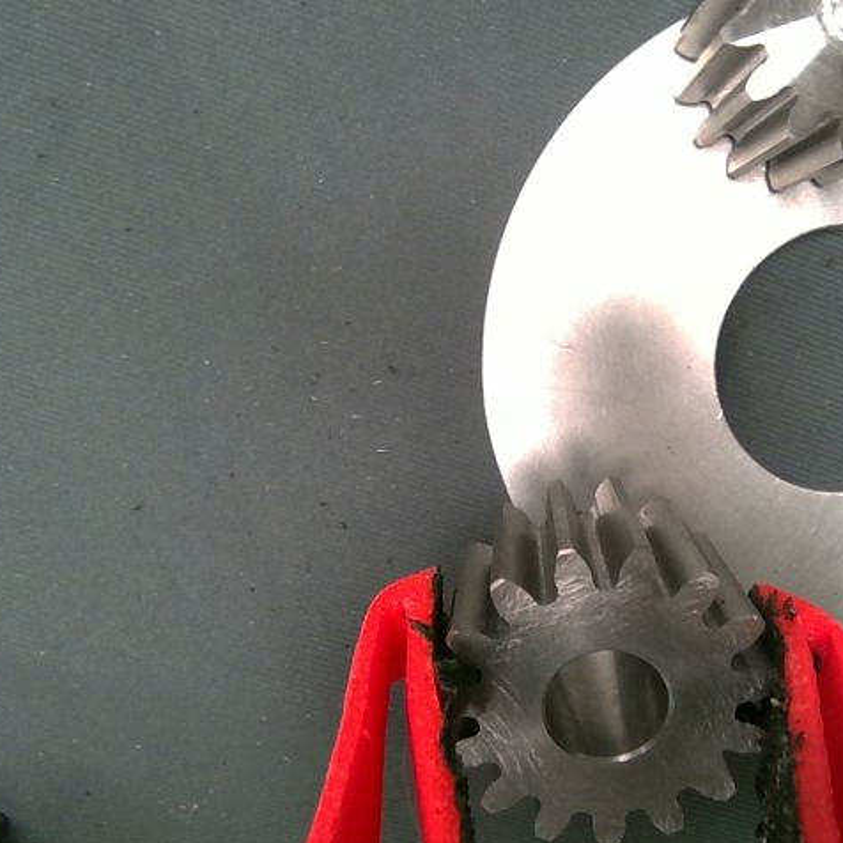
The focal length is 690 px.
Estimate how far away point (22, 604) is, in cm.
14.0
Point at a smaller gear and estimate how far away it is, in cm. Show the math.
Position in the image: (601, 700)
Edges: (480, 675), (759, 648)
Size in the image = √((759 - 480)² + (675 - 648)²) = 280 px
Actual size ≈ 3.3 cm
Distance = focal length · actual size / size in the image = 690 · 3.3 / 280 = 8.1 cm
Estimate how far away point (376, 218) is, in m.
0.131
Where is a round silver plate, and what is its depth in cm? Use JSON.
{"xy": [638, 339], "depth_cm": 13.1}
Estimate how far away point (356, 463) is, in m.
0.139
